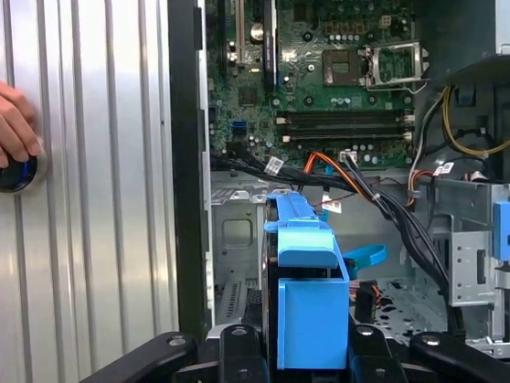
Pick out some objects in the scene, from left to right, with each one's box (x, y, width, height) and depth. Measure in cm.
black cable bundle: [211, 144, 254, 194], 34.0 cm
blue drive bracket: [264, 192, 85, 177], 10.5 cm
blue drive bracket: [343, 244, 45, 37], 26.9 cm

